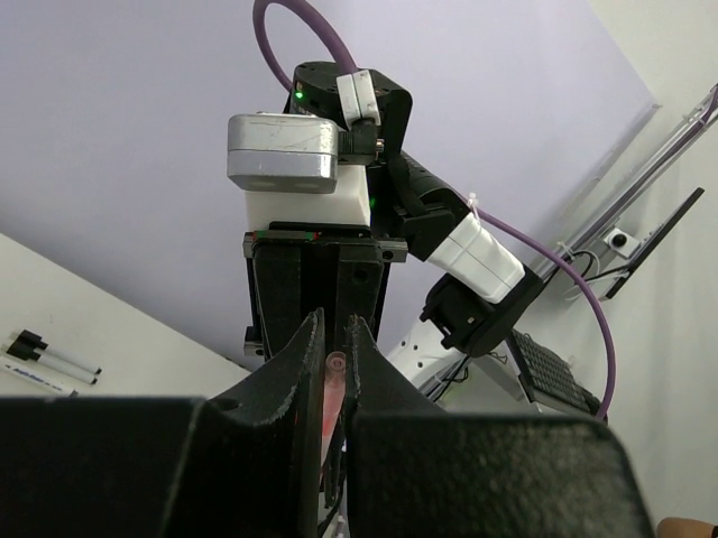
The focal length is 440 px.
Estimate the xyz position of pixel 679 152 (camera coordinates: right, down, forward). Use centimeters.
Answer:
(57.4, -21.2, 77.3)

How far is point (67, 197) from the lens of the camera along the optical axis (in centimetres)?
70.2

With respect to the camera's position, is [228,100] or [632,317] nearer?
[228,100]

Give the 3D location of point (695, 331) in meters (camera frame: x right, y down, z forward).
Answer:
(0.856, 0.151, 1.101)

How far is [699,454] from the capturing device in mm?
1276

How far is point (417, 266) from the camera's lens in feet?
2.749

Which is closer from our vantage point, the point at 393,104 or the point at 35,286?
the point at 393,104

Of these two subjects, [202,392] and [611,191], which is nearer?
[202,392]

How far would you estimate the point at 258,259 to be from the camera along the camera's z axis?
196 millimetres

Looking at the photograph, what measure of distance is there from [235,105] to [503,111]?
0.452m

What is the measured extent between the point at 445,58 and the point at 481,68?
0.213 ft

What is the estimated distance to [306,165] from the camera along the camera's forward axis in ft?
0.543

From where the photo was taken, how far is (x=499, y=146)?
0.782 meters

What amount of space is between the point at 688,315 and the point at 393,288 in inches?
31.10

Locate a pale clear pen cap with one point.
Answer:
[333, 364]

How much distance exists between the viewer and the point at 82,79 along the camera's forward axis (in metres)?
0.642

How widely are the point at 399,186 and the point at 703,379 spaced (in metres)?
1.298

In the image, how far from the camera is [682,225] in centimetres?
97.3
